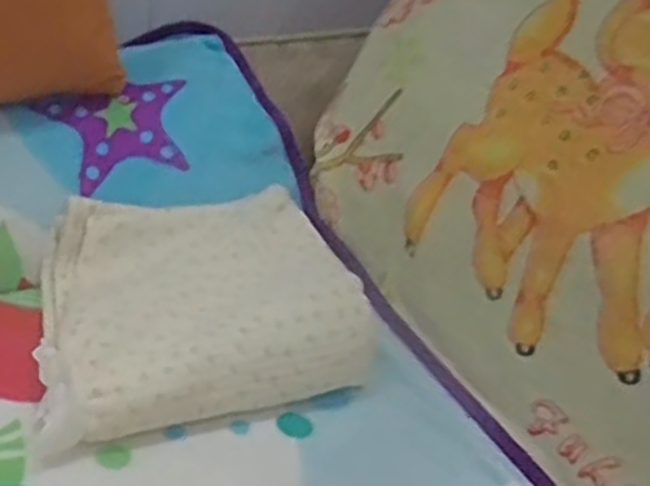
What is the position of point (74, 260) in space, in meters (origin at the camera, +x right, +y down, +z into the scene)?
(-0.265, 0.018, 0.857)

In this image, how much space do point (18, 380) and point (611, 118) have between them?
1.890 ft

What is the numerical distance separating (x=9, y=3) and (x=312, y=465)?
1.843 ft

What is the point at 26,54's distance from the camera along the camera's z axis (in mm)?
890

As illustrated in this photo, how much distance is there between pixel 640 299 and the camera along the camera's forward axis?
729 millimetres

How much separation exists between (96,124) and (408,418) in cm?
46.5

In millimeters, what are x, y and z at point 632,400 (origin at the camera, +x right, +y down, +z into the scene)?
(244, 130, 721)

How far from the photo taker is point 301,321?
0.781 metres

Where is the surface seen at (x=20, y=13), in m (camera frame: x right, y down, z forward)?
(-0.320, -0.240, 0.863)

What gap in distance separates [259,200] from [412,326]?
8.44 inches

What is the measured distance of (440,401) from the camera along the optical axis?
2.789ft

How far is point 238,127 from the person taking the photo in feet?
3.328

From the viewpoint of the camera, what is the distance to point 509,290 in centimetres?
82.6

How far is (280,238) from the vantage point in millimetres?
922

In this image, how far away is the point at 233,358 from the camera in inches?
29.05

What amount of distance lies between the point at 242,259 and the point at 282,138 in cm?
20.0

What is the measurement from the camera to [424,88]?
0.905m
